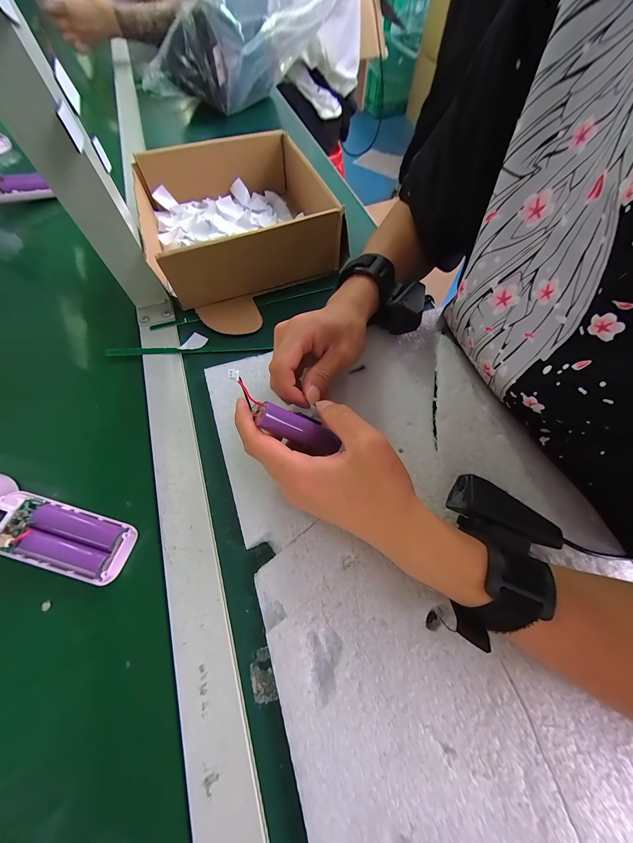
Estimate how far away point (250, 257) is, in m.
0.322
